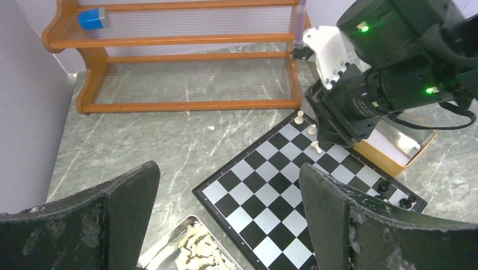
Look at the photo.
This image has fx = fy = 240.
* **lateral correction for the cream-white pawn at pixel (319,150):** Right.
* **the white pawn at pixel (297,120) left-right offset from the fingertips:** 125 millimeters to the right.
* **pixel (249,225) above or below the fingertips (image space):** Below.
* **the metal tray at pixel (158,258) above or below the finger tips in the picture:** Below.
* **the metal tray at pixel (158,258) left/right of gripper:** Left.
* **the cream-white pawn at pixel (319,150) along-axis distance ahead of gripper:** 191 millimeters.
